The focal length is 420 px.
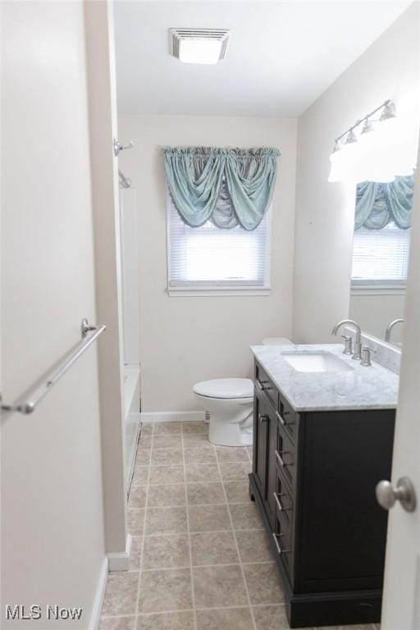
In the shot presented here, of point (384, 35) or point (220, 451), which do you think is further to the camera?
point (220, 451)

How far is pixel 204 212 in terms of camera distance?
10.8 ft

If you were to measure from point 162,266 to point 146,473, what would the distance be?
159 cm

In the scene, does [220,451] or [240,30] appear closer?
[240,30]

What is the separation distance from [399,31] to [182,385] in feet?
9.06

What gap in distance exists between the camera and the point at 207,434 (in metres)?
3.38

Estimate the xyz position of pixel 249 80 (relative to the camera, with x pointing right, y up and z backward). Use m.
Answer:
(0.25, 1.47, -2.63)

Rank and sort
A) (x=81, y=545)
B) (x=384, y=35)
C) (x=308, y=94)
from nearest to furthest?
(x=81, y=545)
(x=384, y=35)
(x=308, y=94)

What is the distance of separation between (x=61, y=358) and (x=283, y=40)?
1.96 metres

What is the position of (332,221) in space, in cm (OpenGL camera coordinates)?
(78, 59, -266)

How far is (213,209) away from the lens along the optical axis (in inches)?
130

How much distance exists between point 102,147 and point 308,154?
1.97m

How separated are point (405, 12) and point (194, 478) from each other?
270cm

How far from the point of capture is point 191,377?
3590mm

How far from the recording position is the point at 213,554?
2008 millimetres

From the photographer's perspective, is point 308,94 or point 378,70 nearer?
point 378,70

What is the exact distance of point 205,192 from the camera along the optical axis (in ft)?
10.7

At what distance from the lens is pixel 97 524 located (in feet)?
5.55

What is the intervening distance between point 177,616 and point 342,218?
2.16 m

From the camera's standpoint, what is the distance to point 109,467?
184cm

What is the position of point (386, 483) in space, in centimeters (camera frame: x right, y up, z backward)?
(31, -29, -72)

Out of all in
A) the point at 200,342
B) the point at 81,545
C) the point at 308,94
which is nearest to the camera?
the point at 81,545

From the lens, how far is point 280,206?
137 inches
